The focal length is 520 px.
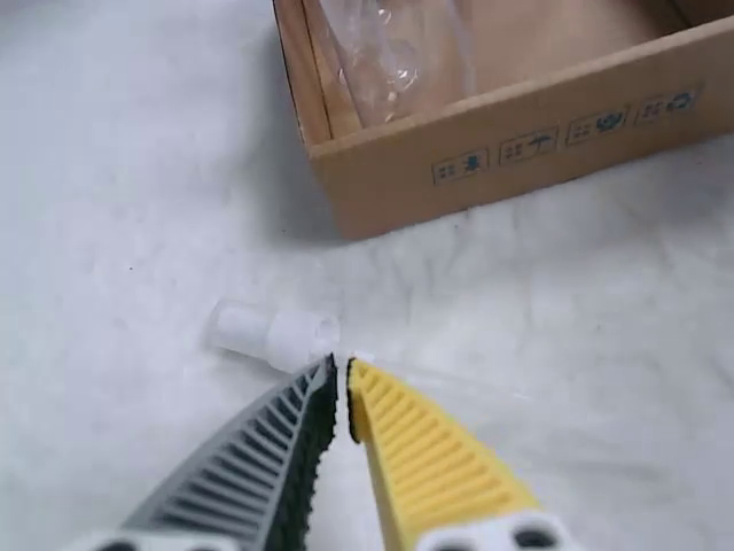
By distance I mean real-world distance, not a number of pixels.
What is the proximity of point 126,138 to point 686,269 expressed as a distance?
244 millimetres

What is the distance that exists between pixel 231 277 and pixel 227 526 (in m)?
0.134

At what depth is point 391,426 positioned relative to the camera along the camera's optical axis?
10.5 cm

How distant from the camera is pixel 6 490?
182 millimetres

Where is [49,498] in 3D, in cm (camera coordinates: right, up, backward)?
(-10.9, -7.6, -17.7)

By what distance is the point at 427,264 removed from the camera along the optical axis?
0.190 meters

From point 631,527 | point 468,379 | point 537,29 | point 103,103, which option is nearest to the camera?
point 631,527

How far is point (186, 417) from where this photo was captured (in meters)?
0.181

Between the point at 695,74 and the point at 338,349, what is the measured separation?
14.1 cm

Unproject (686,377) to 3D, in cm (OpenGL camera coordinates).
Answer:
(9.6, -3.0, -15.6)

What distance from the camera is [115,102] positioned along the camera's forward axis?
0.264m

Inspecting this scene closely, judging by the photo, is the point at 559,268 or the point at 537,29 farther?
the point at 537,29

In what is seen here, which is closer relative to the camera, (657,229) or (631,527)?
(631,527)

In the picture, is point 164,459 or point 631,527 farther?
point 164,459

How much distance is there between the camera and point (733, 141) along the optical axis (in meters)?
0.186

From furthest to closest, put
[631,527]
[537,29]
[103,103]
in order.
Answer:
[103,103]
[537,29]
[631,527]

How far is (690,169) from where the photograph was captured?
186mm

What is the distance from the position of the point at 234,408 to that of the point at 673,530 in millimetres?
137

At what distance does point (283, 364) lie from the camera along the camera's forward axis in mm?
181

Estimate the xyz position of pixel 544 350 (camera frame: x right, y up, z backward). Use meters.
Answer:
(0.057, -0.024, -0.168)

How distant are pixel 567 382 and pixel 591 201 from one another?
2.70 inches

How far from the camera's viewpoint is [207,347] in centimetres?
19.2

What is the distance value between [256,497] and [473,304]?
111 mm
